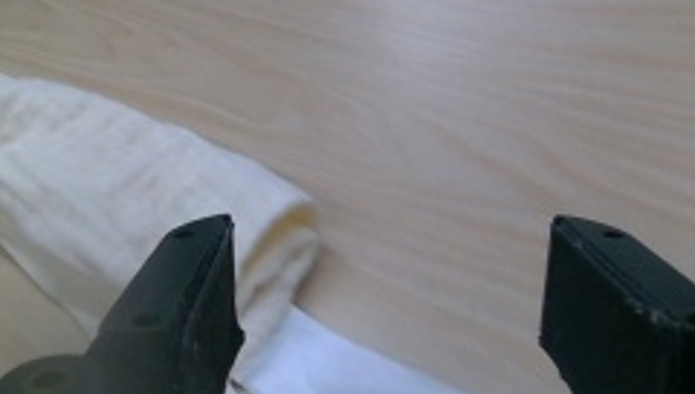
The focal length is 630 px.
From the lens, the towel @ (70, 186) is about 8.9 inches away.
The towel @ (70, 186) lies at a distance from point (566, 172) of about 6.9 inches.
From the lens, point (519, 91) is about 9.8 inches away.
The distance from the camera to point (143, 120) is 9.4 inches.
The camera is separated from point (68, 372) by 2.6 inches.
